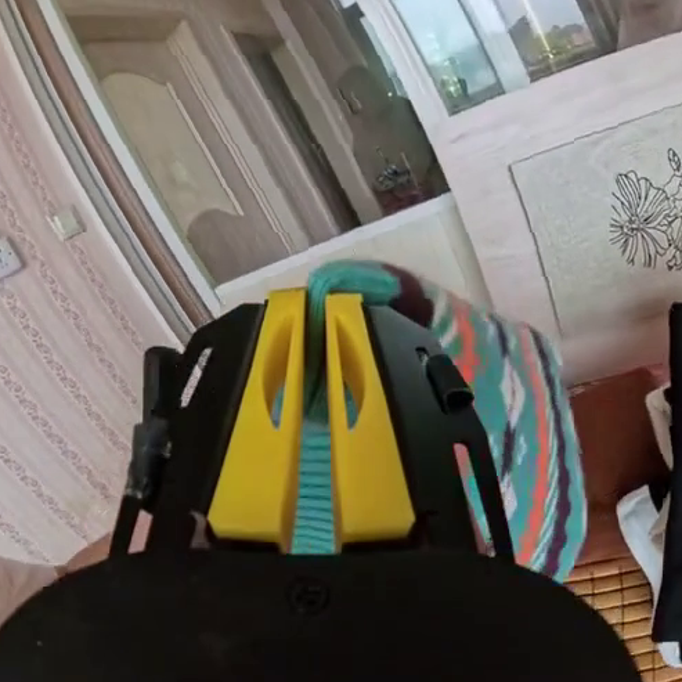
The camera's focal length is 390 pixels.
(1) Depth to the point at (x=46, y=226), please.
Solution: 122.3 cm
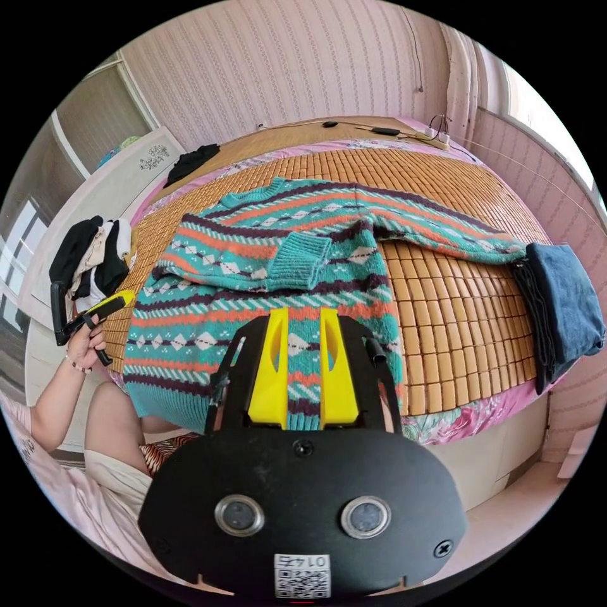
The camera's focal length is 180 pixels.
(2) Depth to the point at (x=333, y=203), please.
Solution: 34.4 cm
